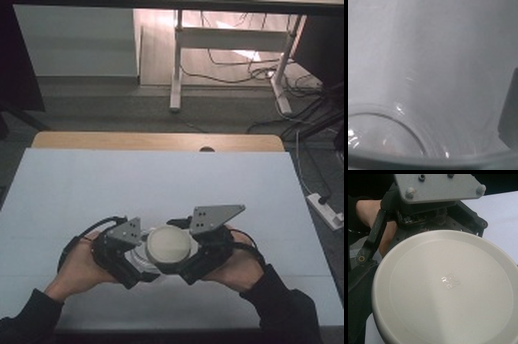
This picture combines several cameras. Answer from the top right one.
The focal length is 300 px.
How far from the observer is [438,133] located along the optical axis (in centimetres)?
18.4

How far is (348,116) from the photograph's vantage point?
0.176 metres

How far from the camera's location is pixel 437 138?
0.182 meters

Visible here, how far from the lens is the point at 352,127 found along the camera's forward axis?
0.173 m

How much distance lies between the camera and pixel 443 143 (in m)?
0.181

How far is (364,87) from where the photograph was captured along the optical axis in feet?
0.622
